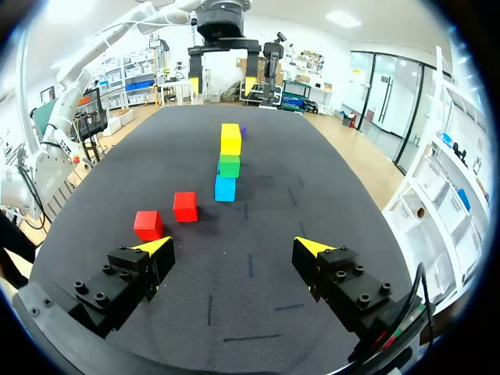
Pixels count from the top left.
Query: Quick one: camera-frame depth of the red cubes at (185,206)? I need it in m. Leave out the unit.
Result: 0.207
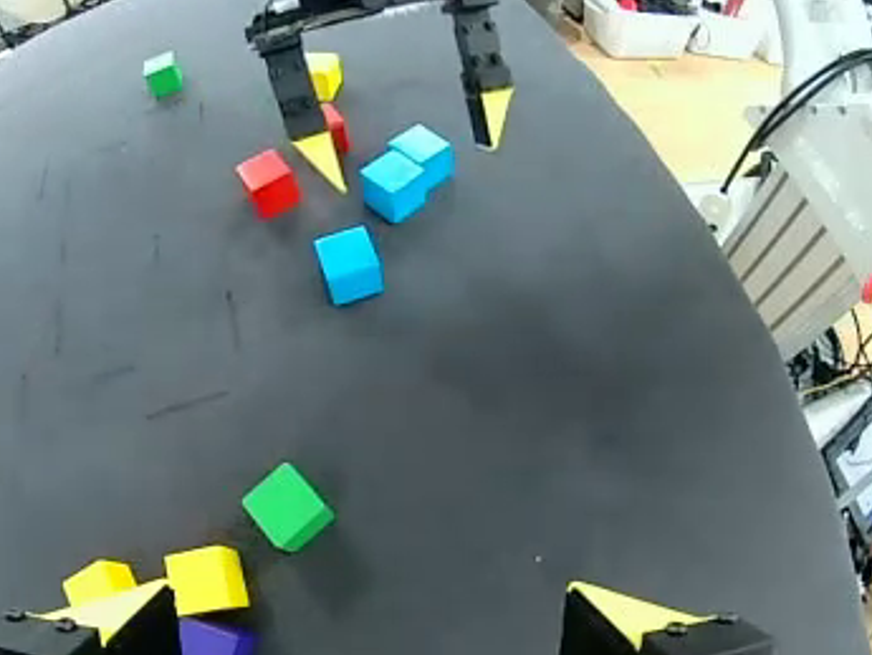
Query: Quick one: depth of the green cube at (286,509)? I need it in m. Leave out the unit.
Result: 0.246
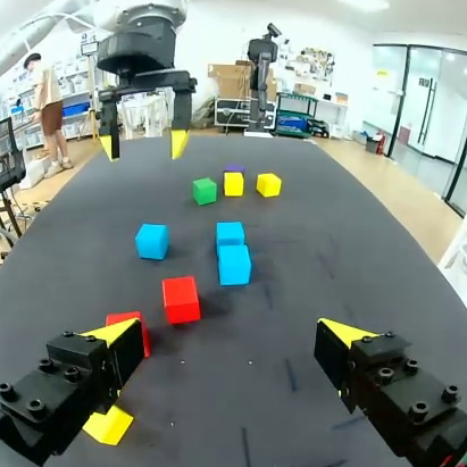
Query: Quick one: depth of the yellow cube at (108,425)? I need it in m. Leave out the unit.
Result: 0.102
